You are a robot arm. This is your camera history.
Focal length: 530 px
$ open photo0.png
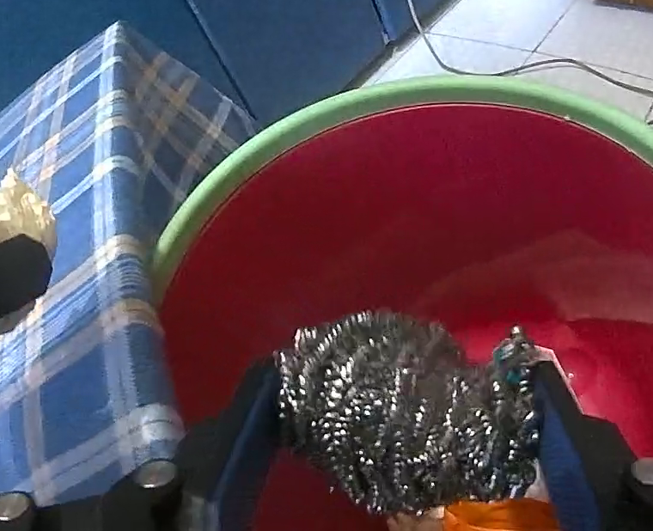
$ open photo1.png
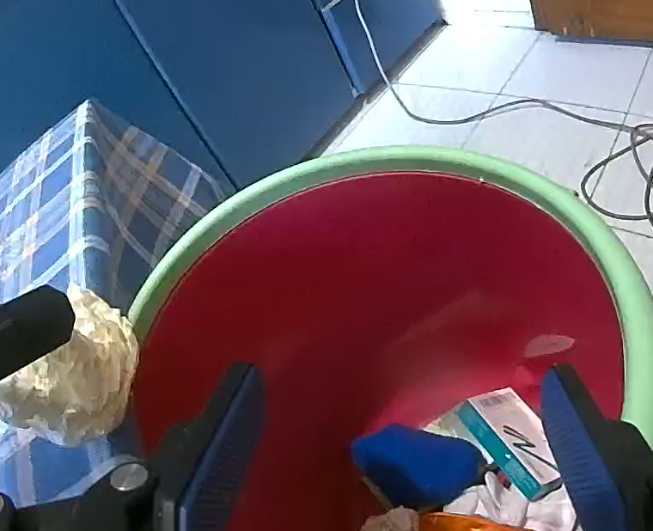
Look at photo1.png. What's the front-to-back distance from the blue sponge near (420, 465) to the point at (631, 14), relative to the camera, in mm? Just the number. 565
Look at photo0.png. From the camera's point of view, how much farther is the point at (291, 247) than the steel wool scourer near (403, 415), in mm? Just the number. 176
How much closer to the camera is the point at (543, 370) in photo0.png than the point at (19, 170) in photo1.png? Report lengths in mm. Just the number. 341
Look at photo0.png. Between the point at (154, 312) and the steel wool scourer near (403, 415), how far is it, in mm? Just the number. 118
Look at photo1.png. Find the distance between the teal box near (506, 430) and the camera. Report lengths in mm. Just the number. 348
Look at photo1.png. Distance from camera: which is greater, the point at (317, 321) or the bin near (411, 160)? point at (317, 321)
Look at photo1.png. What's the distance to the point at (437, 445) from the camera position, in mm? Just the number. 359
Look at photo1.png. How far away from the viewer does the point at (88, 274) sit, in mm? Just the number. 261
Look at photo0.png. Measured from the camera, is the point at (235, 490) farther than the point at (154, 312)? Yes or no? No
